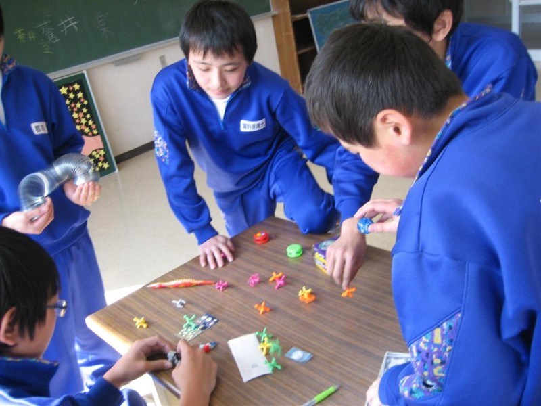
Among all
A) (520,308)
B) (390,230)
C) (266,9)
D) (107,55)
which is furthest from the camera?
(266,9)

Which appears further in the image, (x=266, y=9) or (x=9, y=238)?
(x=266, y=9)

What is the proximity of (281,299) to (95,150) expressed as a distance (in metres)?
3.27

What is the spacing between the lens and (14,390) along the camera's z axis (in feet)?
2.84

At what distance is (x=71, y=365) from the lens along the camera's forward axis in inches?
66.9

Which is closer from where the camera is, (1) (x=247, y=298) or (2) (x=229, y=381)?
(2) (x=229, y=381)

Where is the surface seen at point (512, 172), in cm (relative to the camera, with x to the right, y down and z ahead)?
(30, -4, 64)

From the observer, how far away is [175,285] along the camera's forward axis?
127 centimetres

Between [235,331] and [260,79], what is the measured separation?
0.91m

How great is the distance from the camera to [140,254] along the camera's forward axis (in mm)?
2988

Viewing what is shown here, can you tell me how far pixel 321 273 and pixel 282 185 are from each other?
60 cm

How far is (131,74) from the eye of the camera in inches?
168

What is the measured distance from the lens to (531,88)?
1.44 metres

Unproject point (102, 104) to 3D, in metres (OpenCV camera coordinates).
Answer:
(-1.37, -0.80, 4.15)

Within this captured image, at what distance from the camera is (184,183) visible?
1.69m

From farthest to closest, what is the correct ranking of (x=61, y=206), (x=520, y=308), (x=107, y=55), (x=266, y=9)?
(x=266, y=9), (x=107, y=55), (x=61, y=206), (x=520, y=308)

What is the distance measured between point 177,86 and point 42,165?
1.59 feet

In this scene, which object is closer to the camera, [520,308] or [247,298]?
[520,308]

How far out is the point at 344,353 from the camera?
3.15 feet

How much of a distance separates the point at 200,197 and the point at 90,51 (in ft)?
8.89

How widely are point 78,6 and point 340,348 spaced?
3.65 meters

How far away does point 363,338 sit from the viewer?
99cm

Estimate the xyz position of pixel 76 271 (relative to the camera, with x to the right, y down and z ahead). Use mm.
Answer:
(-655, 232, 1727)
